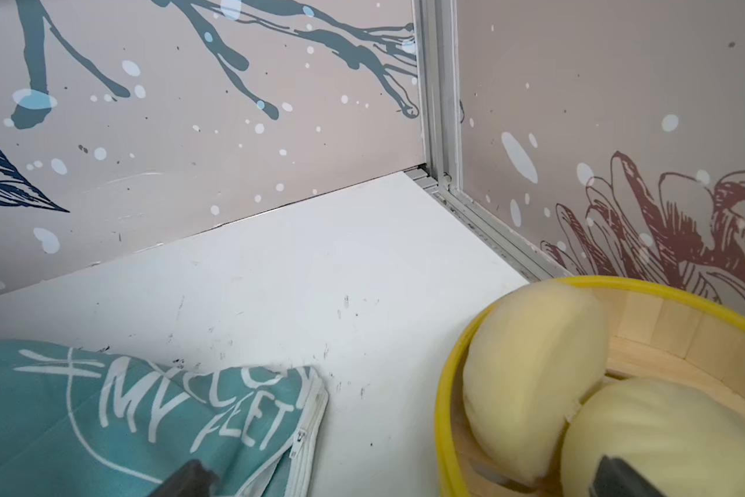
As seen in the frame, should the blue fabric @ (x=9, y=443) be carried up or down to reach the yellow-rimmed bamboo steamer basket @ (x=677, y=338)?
up
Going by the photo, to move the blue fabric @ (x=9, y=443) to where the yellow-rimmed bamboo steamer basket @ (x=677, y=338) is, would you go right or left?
right
